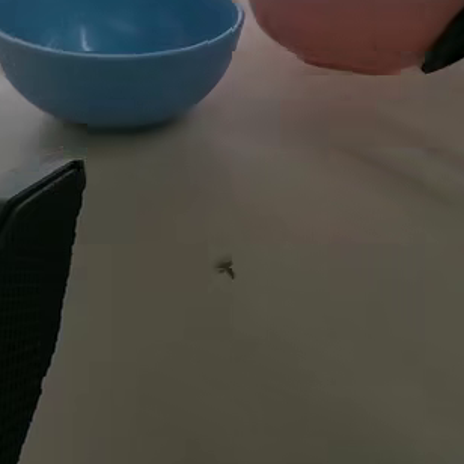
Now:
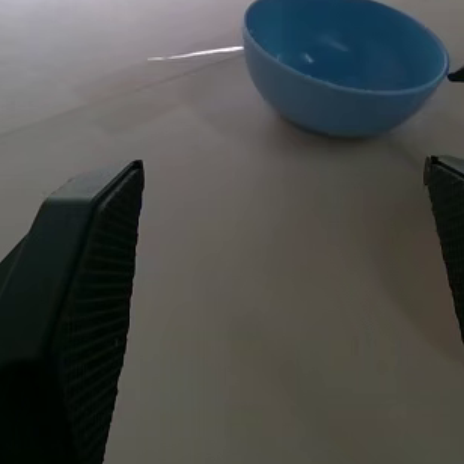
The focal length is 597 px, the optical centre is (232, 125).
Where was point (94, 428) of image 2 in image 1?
on the gripper
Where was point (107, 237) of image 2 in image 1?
on the gripper
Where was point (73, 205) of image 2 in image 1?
on the gripper
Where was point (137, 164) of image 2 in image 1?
on the gripper
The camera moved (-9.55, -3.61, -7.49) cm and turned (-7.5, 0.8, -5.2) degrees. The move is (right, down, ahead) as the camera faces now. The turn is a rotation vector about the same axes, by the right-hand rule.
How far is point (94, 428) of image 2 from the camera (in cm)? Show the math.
In image 1: it moves with the camera, so can't triangulate
Depth ≈ 7.0 cm
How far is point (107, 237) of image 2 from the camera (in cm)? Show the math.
In image 1: it moves with the camera, so can't triangulate
Depth ≈ 7.9 cm
